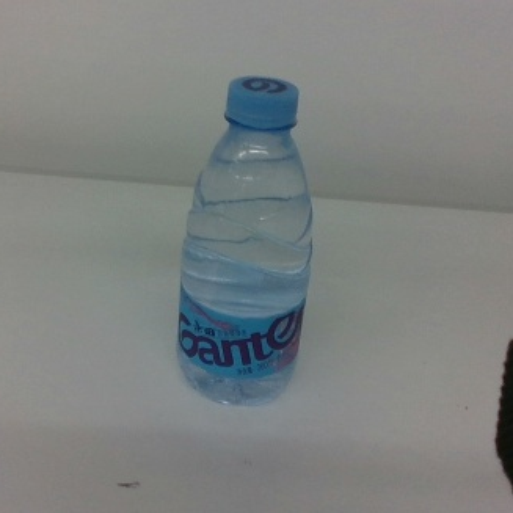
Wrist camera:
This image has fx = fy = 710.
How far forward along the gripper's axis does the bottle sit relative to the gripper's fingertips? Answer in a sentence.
Looking down the gripper's axis, the fingertips are behind the bottle by 207 millimeters.
